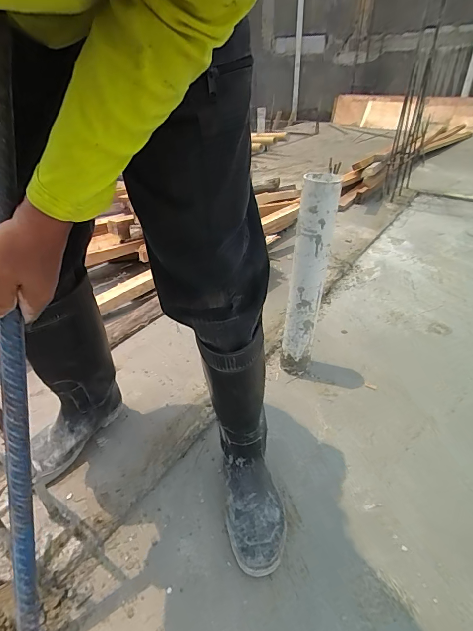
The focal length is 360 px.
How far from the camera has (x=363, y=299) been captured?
49.70 inches

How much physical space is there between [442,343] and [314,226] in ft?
1.861

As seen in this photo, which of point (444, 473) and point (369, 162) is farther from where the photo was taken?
point (369, 162)

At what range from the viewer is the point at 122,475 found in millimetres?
674

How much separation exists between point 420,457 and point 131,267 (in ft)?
3.760

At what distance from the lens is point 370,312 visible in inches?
46.64

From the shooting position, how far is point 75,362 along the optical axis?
606 mm

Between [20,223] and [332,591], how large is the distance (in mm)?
636

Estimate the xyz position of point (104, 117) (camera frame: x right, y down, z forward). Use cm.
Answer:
(-10.6, -16.0, 29.1)

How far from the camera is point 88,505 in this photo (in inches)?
24.63

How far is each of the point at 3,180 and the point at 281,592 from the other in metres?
0.643

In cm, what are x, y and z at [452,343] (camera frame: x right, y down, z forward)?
(60.5, 7.7, 100.4)

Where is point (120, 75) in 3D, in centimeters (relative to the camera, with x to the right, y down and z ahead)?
(-9.0, -18.5, 27.7)

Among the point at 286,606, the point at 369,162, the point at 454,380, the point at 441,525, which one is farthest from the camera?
the point at 369,162

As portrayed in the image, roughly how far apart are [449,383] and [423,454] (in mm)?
255

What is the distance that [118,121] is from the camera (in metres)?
0.293

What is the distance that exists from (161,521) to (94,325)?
36.1 centimetres

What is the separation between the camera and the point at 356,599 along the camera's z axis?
1.738ft

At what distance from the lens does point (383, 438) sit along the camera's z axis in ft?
2.521

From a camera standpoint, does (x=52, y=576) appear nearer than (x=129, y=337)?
Yes

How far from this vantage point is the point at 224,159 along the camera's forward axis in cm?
38.4

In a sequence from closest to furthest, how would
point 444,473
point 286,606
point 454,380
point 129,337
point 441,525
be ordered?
1. point 286,606
2. point 441,525
3. point 444,473
4. point 454,380
5. point 129,337

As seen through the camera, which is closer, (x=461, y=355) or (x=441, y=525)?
(x=441, y=525)
